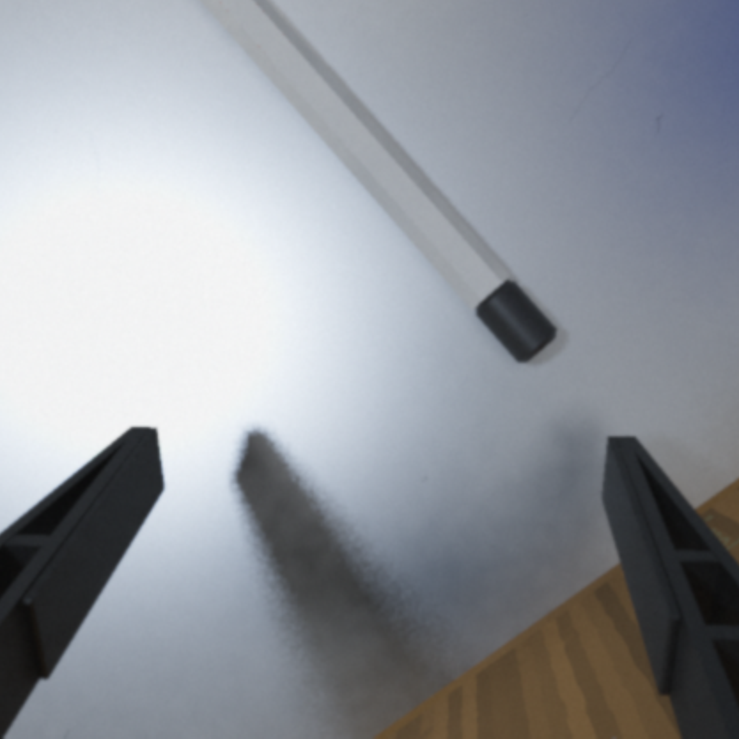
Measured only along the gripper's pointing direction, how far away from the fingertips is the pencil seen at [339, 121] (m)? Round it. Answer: 0.03 metres
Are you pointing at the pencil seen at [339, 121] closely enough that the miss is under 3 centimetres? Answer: No
